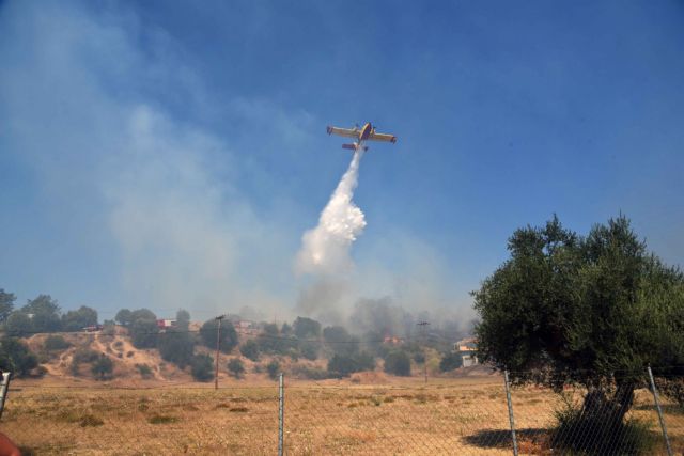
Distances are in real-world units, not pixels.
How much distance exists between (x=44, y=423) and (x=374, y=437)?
23.2 meters

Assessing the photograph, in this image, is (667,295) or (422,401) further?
(422,401)

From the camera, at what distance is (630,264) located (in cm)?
1922

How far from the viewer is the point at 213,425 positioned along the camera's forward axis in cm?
2889

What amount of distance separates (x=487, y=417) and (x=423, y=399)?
2317 centimetres

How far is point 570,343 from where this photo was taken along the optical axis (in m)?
17.7

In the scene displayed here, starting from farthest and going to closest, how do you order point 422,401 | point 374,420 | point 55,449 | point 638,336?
point 422,401 > point 374,420 > point 55,449 > point 638,336

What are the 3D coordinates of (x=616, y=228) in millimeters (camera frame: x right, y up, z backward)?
(14375, 0, -22094)

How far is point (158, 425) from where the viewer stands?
1120 inches

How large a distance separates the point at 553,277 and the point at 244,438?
1822 centimetres

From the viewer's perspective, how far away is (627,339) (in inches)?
646

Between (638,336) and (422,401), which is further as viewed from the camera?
(422,401)

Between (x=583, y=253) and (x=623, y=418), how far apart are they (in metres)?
8.48

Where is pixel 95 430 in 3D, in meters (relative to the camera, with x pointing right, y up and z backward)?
(-15.12, -12.46, -25.86)

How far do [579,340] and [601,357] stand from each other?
0.94 metres

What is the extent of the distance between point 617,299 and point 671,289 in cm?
276

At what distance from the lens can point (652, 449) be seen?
16031 mm

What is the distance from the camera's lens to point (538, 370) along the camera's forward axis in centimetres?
2077

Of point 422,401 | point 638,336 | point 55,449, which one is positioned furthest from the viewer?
point 422,401

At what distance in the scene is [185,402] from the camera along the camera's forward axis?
4978cm

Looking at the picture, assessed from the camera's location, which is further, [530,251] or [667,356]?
[530,251]

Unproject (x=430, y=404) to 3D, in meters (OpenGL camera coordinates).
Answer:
(9.99, -19.97, -47.72)

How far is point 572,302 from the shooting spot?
731 inches
